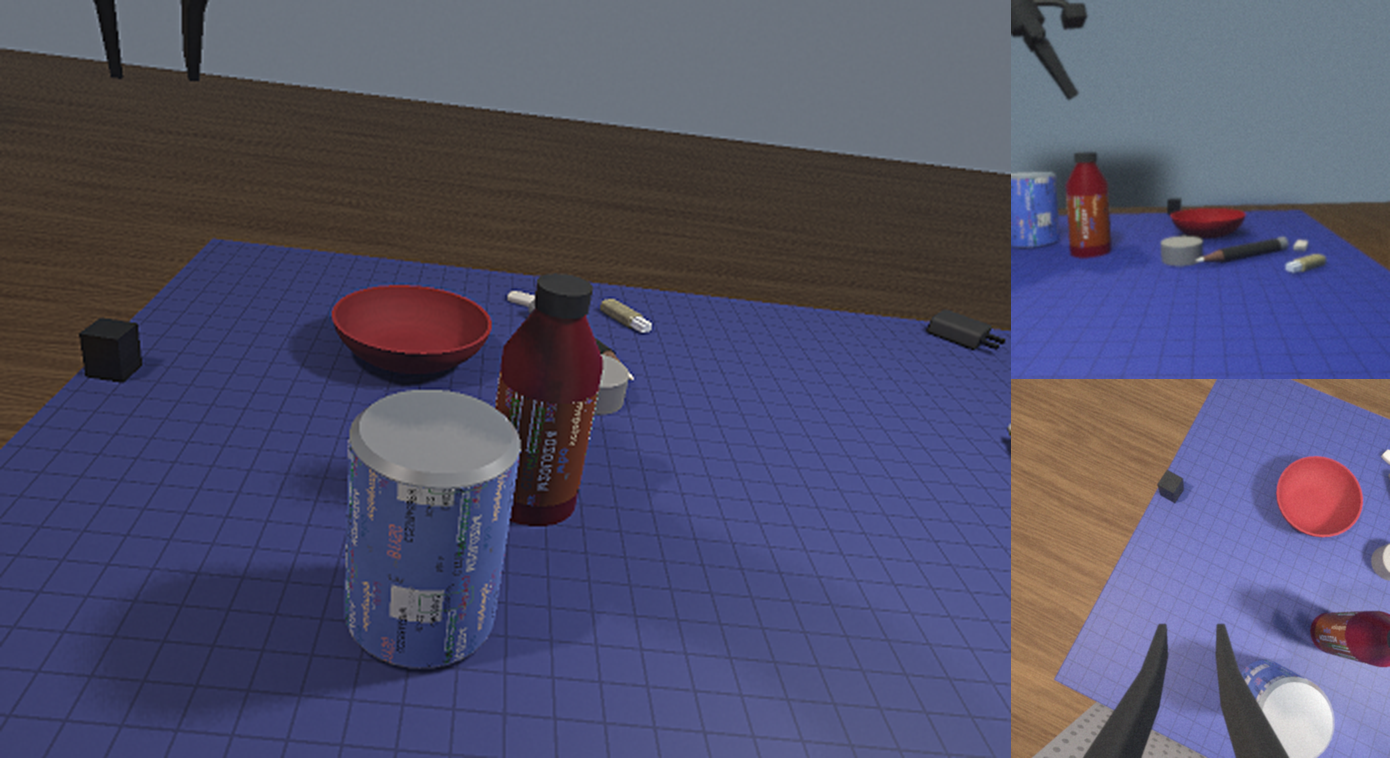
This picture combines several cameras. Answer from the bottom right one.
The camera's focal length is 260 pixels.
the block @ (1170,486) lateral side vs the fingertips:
left
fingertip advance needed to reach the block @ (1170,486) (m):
0.275
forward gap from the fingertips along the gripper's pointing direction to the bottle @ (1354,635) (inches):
4.7
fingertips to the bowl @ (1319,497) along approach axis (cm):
30.3
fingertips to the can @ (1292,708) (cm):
17.5
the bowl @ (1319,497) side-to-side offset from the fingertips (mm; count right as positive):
190
